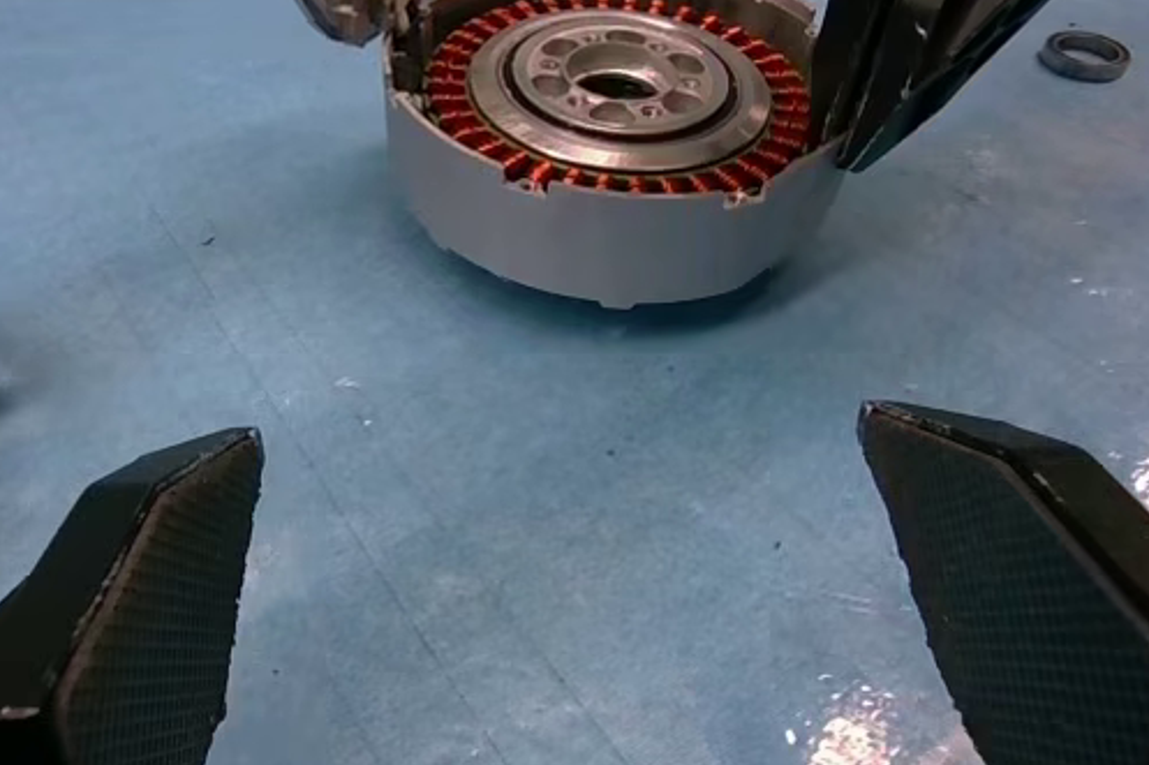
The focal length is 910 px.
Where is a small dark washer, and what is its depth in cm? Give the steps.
Location: (1083, 54)
Edge pixels: (1036, 56), (1129, 56)
Size in pixels = 1129 − 1036 = 93 px
Physical size ≈ 2.5 cm
Depth = focal length × physical size ÷ size in pixels = 910 × 2.5 ÷ 93 = 24.5 cm
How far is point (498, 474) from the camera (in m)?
0.15
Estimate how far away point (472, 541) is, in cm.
13.9
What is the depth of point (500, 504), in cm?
14.4
